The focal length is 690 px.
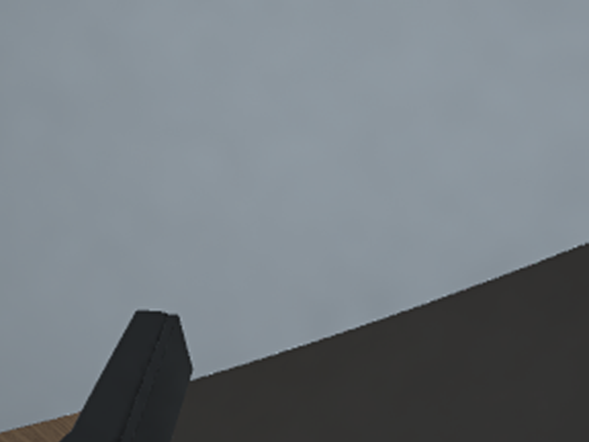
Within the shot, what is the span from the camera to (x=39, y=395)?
337 mm

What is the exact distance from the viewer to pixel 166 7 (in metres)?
0.20

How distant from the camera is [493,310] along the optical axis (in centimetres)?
58.6

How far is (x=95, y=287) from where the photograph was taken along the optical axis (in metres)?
0.28
